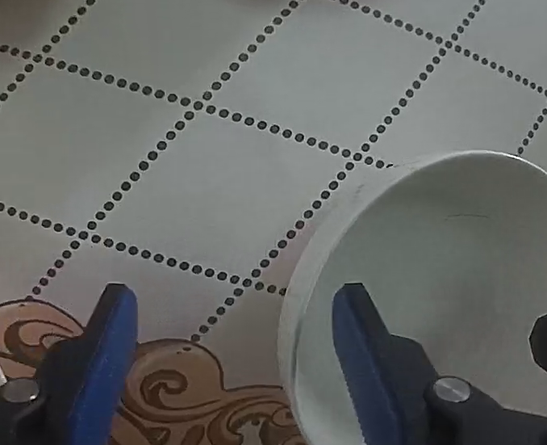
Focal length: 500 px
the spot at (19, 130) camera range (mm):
160
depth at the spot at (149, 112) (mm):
168
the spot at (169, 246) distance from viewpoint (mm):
176
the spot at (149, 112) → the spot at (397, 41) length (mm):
99
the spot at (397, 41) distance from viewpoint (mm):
181
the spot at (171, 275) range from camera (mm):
178
